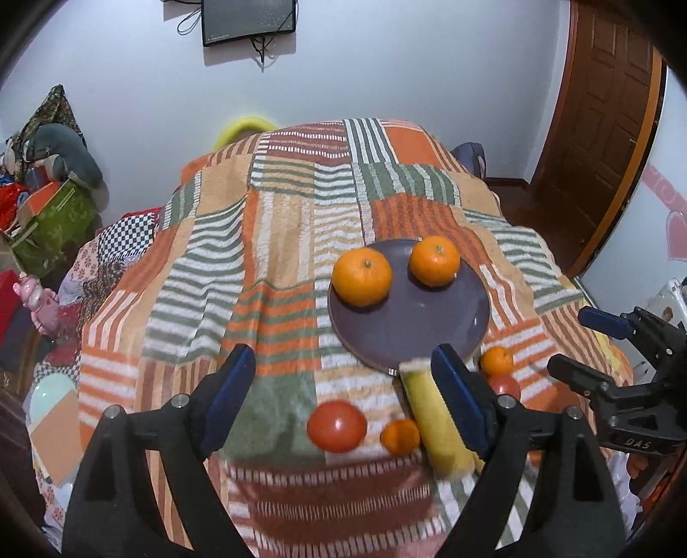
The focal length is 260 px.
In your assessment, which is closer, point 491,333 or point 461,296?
point 491,333

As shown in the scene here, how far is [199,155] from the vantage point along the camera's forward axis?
3.515 feet

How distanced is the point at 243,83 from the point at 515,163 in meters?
1.99

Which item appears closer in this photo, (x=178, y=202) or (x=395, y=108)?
(x=178, y=202)

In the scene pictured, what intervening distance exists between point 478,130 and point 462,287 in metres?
1.61

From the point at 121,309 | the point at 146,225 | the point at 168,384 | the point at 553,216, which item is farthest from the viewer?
the point at 553,216

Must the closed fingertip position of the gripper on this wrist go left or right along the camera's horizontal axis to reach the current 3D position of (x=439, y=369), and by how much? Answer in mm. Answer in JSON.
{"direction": "right", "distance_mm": 40}

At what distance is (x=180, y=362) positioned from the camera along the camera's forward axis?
0.801 feet

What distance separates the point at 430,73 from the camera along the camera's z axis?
104.4 centimetres

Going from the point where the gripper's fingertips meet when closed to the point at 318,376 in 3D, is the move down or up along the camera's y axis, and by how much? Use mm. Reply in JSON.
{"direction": "down", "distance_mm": 65}

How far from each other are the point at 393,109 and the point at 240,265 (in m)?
1.27

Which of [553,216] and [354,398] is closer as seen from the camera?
[354,398]

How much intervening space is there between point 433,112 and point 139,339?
5.258ft

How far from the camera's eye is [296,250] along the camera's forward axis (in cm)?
37.4

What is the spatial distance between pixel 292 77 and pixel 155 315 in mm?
1178

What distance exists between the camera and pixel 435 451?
0.550 ft

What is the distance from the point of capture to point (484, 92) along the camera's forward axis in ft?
3.83

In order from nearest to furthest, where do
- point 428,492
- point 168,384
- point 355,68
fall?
point 428,492 → point 168,384 → point 355,68

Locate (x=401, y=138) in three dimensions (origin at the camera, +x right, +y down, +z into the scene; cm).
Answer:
(14.2, -34.7, 58.9)

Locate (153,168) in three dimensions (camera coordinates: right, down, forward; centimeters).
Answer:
(-98.6, -55.7, 100.9)

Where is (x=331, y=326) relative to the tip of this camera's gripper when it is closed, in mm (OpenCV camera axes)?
(-15, 20, 155)

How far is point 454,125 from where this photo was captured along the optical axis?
1322 millimetres

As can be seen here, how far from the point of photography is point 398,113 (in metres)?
1.21

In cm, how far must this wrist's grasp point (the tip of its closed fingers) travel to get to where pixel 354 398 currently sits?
13.1

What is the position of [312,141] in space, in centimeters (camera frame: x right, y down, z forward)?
(-7.3, -30.2, 53.2)

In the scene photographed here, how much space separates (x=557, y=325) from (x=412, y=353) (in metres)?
0.23

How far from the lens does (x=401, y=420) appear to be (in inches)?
7.74
